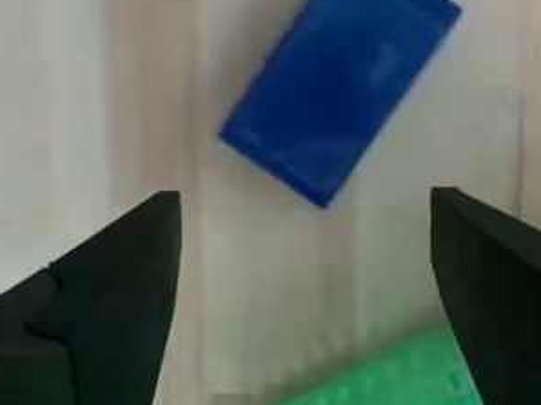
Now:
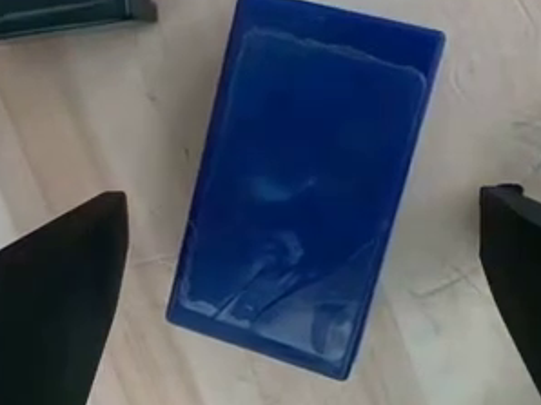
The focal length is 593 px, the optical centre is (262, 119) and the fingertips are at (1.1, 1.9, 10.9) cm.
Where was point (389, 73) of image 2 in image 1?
[422, 21]
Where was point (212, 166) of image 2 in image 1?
[285, 51]
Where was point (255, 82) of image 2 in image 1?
out of view
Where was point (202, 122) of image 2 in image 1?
[282, 18]
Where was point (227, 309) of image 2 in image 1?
[265, 144]
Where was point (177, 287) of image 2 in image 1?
[231, 120]
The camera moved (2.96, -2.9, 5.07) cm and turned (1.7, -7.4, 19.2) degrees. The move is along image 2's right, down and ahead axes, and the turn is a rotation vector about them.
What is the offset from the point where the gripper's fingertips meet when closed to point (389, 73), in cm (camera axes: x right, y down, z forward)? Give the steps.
In image 1: (422, 21)
Lens distortion: small
With the camera's turn undone = (422, 21) rotated by (-1.7, 7.4, -19.2) degrees = (464, -27)
Disparity in y = -27 − 73 = -100 px
Pixels from centre = -27 − 119 = -146 px
Depth = (focal length × move down − pixels from centre × move ahead) ÷ disparity = (593 × (-2.9) − (-146) × 5.07) ÷ (-100) = (-1719.7 − (-740.22)) ÷ (-100) = -979.48 ÷ (-100) = 9.8 cm
Right of the camera = (x − centre x) × depth ÷ focal length = (389 − 262) × 9.8 ÷ 593 = 2.1 cm
Down from the camera = (y − centre y) × depth ÷ focal length = (73 − 119) × 9.8 ÷ 593 = -0.8 cm
From the fingertips = (right, down, depth) − fingertips = (2.1, -0.8, 9.8) − (1.1, 1.9, 10.9) = (1.0, -2.7, -1.1) cm
Would closing now pinch that exact spot? no
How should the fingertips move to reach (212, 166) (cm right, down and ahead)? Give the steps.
In image 1: (285, 51)
Lens distortion: small
With the camera's turn undone = (285, 51) rotated by (-1.7, 7.4, -19.2) degrees = (340, 51)
Disparity in x = 340 − 212 = 128 px
Pixels from centre = 340 − 262 = 78 px
Depth = (focal length × move right − pixels from centre × move ahead) ÷ disparity = (593 × 2.96 − 78 × 5.07) ÷ 128 = (1755.28 − 395.46) ÷ 128 = 1359.82 ÷ 128 = 10.6 cm
Right of the camera = (x − centre x) × depth ÷ focal length = (212 − 262) × 10.6 ÷ 593 = -0.9 cm
Down from the camera = (y − centre y) × depth ÷ focal length = (166 − 119) × 10.6 ÷ 593 = 0.8 cm
From the fingertips = (right, down, depth) − fingertips = (-0.9, 0.8, 10.6) − (1.1, 1.9, 10.9) = (-2.0, -1.1, -0.3) cm
Would closing now pinch that exact spot? maybe
